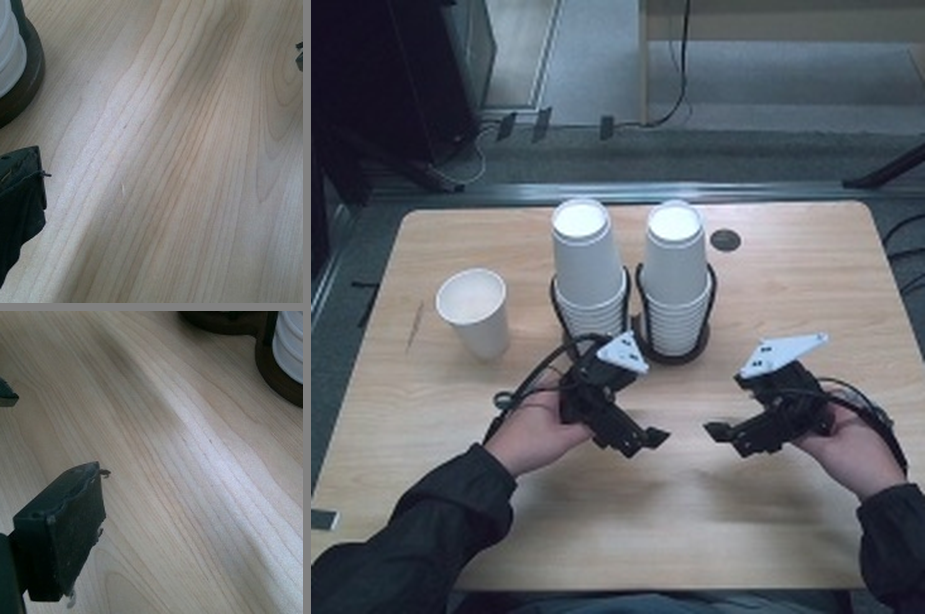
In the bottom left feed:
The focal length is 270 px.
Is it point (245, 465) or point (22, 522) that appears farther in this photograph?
point (245, 465)

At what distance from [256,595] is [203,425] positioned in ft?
0.355

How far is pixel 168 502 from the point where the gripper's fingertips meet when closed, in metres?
0.060

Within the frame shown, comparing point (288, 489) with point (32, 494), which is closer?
point (288, 489)

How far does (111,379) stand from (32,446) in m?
0.076

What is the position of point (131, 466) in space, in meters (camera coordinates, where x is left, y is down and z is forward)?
(0.012, 0.003, 0.182)

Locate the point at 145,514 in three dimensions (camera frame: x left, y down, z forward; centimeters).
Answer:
(0.3, 3.2, 16.7)

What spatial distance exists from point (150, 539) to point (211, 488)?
4.7cm

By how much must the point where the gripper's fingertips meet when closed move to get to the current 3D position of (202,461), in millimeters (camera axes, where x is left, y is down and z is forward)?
(-11, -9, 63)

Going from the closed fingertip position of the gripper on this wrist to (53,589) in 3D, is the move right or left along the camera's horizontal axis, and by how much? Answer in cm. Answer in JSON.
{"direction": "left", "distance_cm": 4.7}

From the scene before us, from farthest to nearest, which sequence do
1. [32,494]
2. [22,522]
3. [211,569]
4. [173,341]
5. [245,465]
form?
[173,341] > [32,494] > [245,465] > [211,569] > [22,522]

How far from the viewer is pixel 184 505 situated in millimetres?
164

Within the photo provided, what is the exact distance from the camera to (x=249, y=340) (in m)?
0.209

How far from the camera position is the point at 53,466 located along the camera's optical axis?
0.194m

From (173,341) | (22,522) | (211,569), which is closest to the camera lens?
(22,522)

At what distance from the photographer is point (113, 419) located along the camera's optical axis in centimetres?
20.1

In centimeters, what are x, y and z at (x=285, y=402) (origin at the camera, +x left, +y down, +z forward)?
(-9.3, -4.2, 18.0)

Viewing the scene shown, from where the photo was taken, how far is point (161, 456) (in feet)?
0.594

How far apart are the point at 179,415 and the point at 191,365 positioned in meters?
0.046

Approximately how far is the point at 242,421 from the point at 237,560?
0.090 meters

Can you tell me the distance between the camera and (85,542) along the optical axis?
8.3cm

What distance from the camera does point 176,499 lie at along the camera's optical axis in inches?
6.57

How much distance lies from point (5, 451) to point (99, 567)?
11.0 centimetres

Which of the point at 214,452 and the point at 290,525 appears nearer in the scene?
the point at 290,525

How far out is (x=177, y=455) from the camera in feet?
0.587

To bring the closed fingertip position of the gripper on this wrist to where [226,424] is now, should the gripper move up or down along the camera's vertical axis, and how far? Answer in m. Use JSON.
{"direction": "up", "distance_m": 0.035}

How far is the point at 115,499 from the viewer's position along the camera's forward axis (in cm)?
17.5
